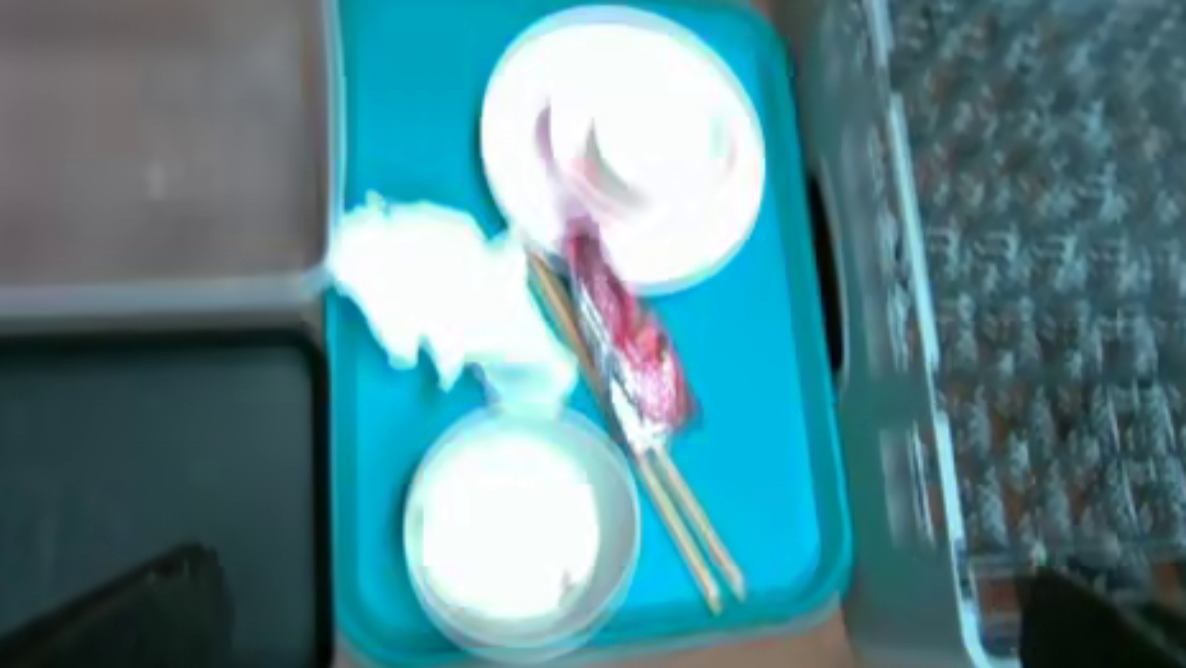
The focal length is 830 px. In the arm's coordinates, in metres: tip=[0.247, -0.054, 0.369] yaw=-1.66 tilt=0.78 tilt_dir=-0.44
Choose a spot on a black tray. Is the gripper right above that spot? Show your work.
Black tray: pixel (29, 460)
Spot straight below the gripper: (405, 532)
Error right in the image ≈ -0.177 m
Error up in the image ≈ 0.030 m
Image right, in the arm's axes = (cos(yaw), sin(yaw)) = (cos(-1.66), sin(-1.66)) = (-0.089, -0.996)
Image up, in the arm's axes = (-sin(yaw), cos(yaw)) = (0.996, -0.089)
Move = error right × image right + error up × image up = -0.177 × (-0.089, -0.996) + 0.030 × (0.996, -0.089) = (0.046, 0.174) m
Goal = tip + move = (0.247, -0.054) + (0.046, 0.174) = (0.293, 0.120) m
Length of the move = √(0.046² + 0.174²) = 0.180 m
Lined up (within 0.02 m)? 0.180 ≥ 0.02, so no
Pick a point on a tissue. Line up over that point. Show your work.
Tissue: pixel (437, 289)
Spot straight below the gripper: (405, 532)
Error right in the image ≈ 0.006 m
Error up in the image ≈ 0.122 m
Image right, in the arm's axes = (cos(yaw), sin(yaw)) = (cos(-1.66), sin(-1.66)) = (-0.089, -0.996)
Image up, in the arm's axes = (-sin(yaw), cos(yaw)) = (0.996, -0.089)
Move = error right × image right + error up × image up = 0.006 × (-0.089, -0.996) + 0.122 × (0.996, -0.089) = (0.121, -0.017) m
Goal = tip + move = (0.247, -0.054) + (0.121, -0.017) = (0.368, -0.071) m
Length of the move = √(0.121² + (-0.017)²) = 0.122 m
Lined up before the move (within 0.02 m)? 0.122 ≥ 0.02, so no
